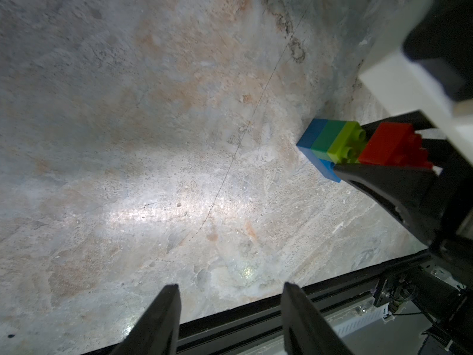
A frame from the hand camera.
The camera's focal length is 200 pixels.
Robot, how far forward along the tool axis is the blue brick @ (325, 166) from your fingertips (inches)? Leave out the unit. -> 5
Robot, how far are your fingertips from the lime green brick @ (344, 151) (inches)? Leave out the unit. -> 6
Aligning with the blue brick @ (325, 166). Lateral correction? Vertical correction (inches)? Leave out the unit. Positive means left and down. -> [-4, +0]
